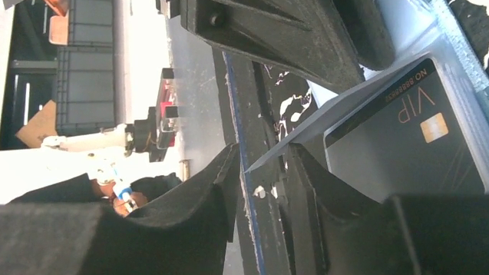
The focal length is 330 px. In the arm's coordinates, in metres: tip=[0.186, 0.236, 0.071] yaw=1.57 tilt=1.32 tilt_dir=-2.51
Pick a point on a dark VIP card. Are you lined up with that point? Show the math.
Dark VIP card: pixel (397, 149)
Going straight down, the gripper lands at: (373, 143)
Error right in the picture ≈ 0.017 m
Error up in the picture ≈ -0.001 m
Picture right, in the arm's axes = (cos(yaw), sin(yaw)) = (cos(1.57), sin(1.57)) = (0.001, 1.000)
Picture up, in the arm's axes = (-sin(yaw), cos(yaw)) = (-1.000, 0.001)
Move = error right · picture right + error up · picture up = 0.017 · (0.001, 1.000) + (-0.001) · (-1.000, 0.001) = (0.001, 0.017) m
Goal = tip + move = (0.186, 0.236) + (0.001, 0.017) = (0.187, 0.253) m
Length of the move = √(0.001² + 0.017²) = 0.017 m
Lined up (within 0.02 m)? 0.017 < 0.02, so yes
